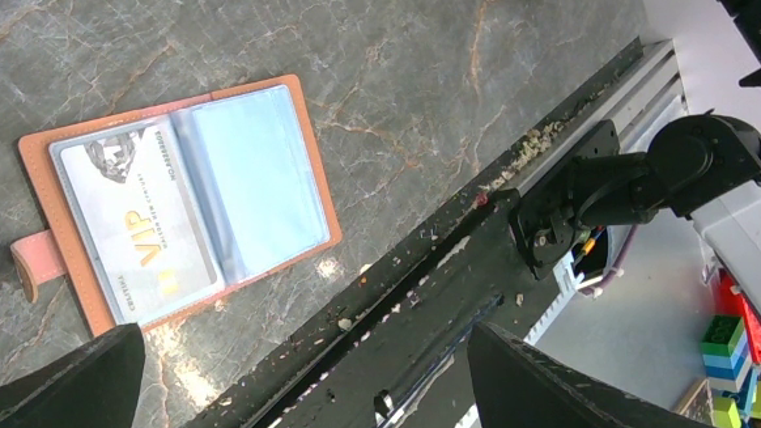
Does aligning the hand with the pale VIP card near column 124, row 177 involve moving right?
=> no
